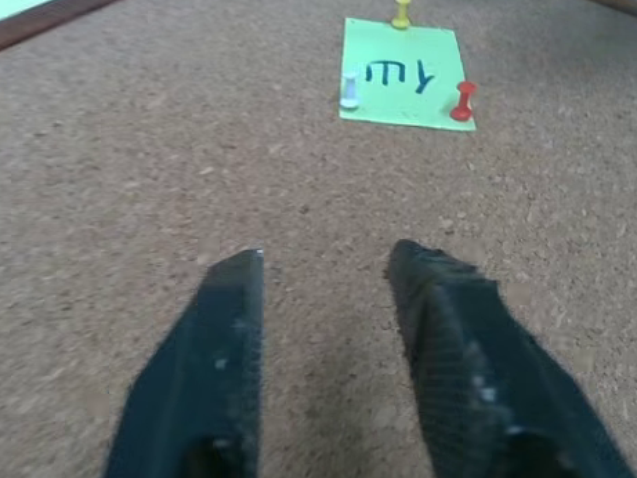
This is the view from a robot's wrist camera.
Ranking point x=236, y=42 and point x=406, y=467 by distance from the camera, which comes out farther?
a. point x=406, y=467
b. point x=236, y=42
b
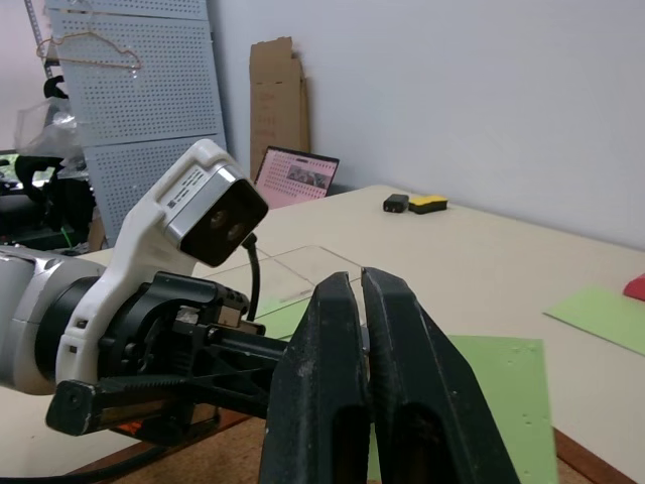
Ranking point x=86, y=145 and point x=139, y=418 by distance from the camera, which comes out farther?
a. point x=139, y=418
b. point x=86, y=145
b
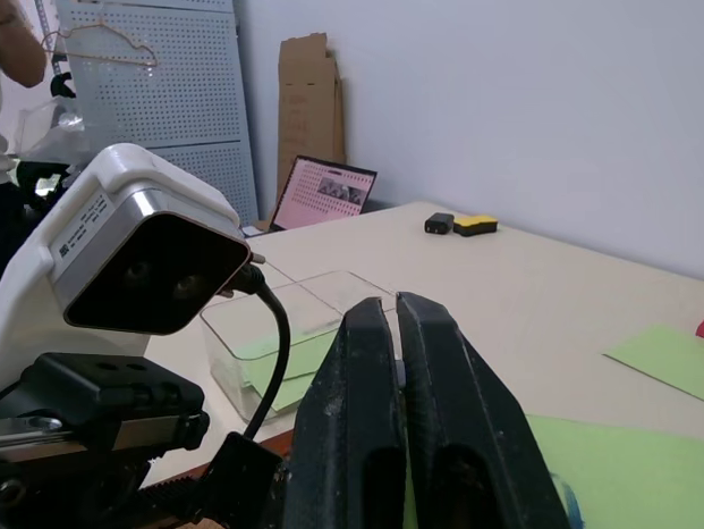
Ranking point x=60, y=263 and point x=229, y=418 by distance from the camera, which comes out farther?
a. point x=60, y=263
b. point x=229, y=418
b
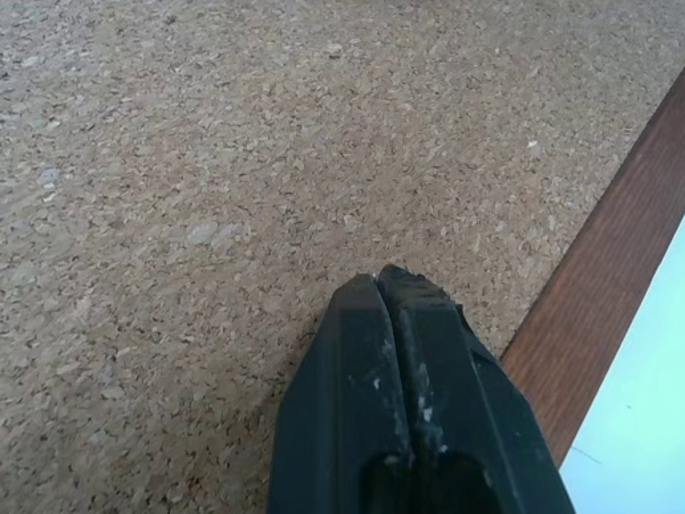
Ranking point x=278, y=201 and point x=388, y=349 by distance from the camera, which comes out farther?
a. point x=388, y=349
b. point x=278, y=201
b
